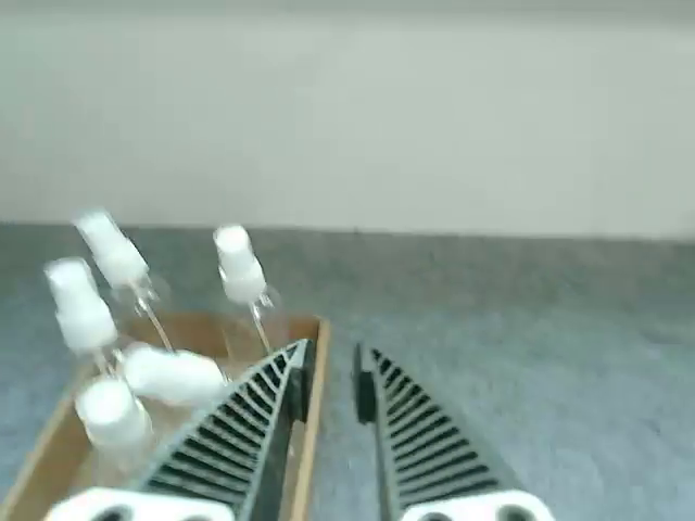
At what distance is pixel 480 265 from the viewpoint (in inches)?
17.36

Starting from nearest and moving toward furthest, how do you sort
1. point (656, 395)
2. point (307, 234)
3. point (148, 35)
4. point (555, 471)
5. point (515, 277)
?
point (555, 471) → point (656, 395) → point (148, 35) → point (515, 277) → point (307, 234)

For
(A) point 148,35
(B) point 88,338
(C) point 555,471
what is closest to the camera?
(B) point 88,338

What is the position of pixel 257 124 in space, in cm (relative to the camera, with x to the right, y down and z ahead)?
(-8.6, -11.6, 41.6)

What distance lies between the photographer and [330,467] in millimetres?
298

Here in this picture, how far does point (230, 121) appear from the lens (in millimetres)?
416

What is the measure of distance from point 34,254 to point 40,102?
0.13 metres

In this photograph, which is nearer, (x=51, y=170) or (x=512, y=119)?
(x=512, y=119)

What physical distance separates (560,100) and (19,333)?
1.481 feet

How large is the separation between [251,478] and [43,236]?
476 mm

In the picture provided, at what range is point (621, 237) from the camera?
0.47 metres

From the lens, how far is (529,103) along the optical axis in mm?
384

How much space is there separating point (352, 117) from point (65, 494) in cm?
32.5

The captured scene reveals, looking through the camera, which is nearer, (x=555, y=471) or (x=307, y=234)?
(x=555, y=471)

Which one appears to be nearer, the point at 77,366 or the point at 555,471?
the point at 555,471

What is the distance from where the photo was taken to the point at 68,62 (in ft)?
1.28

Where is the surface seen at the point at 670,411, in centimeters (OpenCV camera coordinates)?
(20.9, 10.2, 33.1)

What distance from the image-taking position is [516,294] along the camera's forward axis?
0.41 m

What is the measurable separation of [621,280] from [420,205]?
7.35 inches

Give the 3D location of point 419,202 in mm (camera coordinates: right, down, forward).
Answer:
(56, -55, 455)

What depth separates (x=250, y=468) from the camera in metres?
0.08

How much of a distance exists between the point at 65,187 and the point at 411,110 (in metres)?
0.34

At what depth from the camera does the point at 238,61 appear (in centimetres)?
37.9
